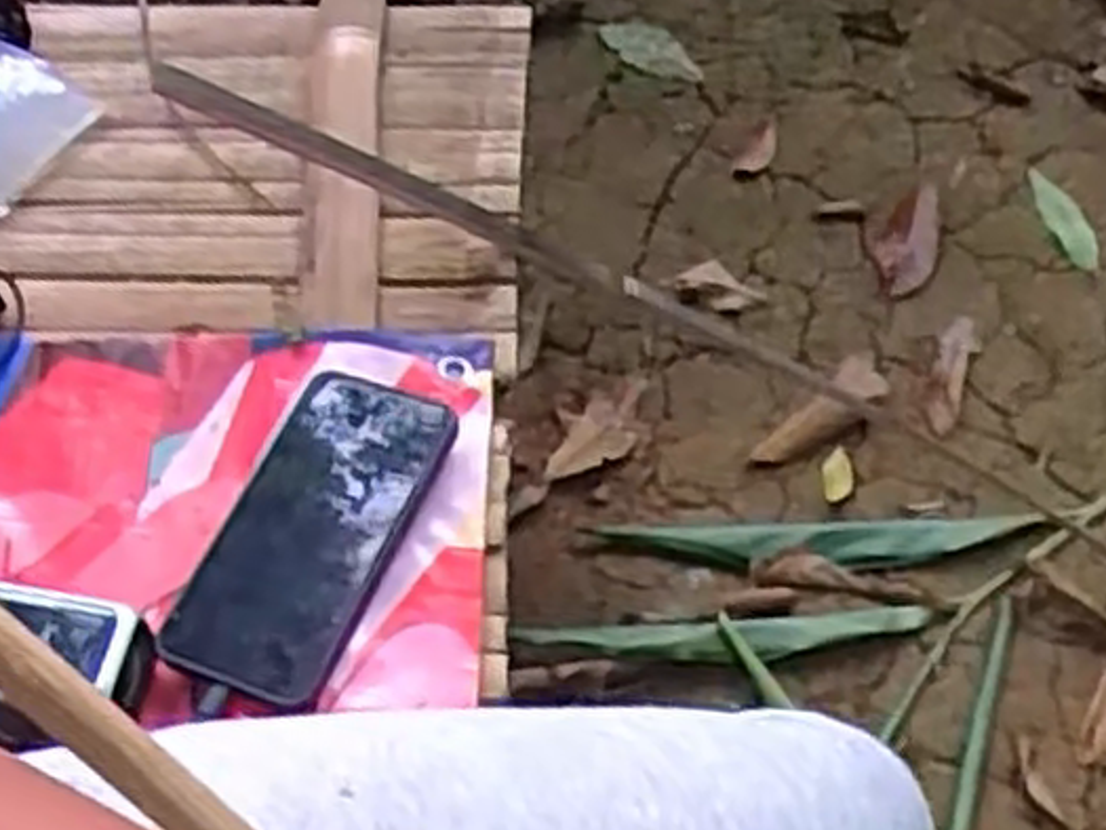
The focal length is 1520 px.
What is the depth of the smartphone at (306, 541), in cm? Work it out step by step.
Opposite edges: (388, 385), (223, 693)
True size parallel to the image plane ≈ 15.6 cm
Size in the image = √((388 - 223)² + (693 - 385)²) = 349 px
Distance from the camera = focal length × true size / size in the image = 1520 × 15.6 / 349 = 67.9 cm
